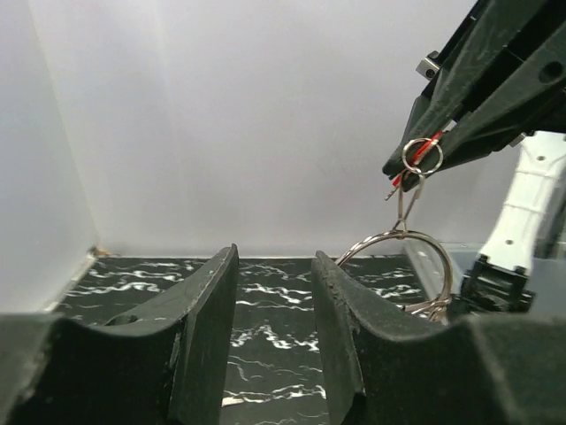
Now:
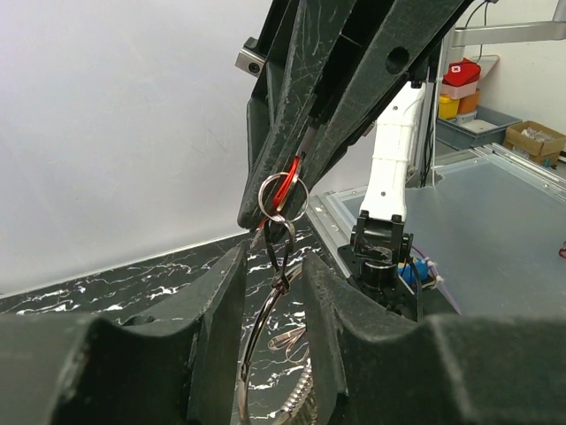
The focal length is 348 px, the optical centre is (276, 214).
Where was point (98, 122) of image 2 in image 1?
[246, 127]
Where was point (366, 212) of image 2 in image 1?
[486, 257]
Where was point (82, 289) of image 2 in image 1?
[189, 268]
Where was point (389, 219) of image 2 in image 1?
[511, 269]
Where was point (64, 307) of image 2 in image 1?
[171, 278]
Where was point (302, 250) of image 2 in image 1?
[400, 287]
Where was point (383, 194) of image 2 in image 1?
[509, 242]
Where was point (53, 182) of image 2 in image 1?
[194, 170]
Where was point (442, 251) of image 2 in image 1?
hidden
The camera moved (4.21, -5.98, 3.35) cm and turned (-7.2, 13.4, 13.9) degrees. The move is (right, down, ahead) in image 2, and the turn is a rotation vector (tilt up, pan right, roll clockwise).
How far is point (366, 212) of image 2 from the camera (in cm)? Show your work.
In image 1: (486, 257)
Lens distortion: small
With the camera's turn undone = (486, 257) rotated by (7.2, -13.4, -13.9) degrees = (386, 174)
Disparity in y = 174 - 212 = -38 px
Pixels from centre = 174 - 214 = -40 px
Depth = (focal length * move down - pixels from centre * move ahead) / disparity = (348 * (-5.98) - (-40) * 3.35) / (-38) = (-2081.04 - (-134)) / (-38) = -1947.04 / (-38) = 51.2 cm
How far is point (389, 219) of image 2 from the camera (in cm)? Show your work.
In image 1: (511, 269)
Lens distortion: small
With the camera's turn undone = (511, 269) rotated by (7.2, -13.4, -13.9) degrees = (408, 179)
Disparity in y = 179 - 219 = -40 px
Pixels from centre = 179 - 214 = -35 px
Depth = (focal length * move down - pixels from centre * move ahead) / disparity = (348 * (-5.98) - (-35) * 3.35) / (-40) = (-2081.04 - (-117.25)) / (-40) = -1963.79 / (-40) = 49.1 cm
